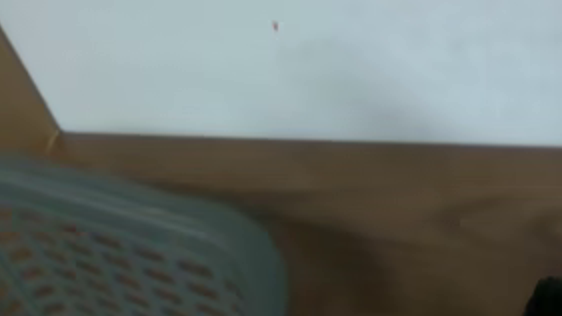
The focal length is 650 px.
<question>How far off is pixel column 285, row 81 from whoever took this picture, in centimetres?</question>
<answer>Roughly 72.4 cm</answer>
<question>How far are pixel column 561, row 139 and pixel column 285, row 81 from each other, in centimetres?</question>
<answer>Roughly 29.1 cm</answer>
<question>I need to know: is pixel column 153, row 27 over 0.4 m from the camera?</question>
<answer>Yes</answer>
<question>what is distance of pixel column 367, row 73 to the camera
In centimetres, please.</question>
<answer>Roughly 69.0 cm</answer>
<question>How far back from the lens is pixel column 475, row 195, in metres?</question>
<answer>Roughly 0.691 m</answer>
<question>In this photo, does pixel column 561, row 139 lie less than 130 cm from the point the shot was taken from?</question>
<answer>Yes</answer>
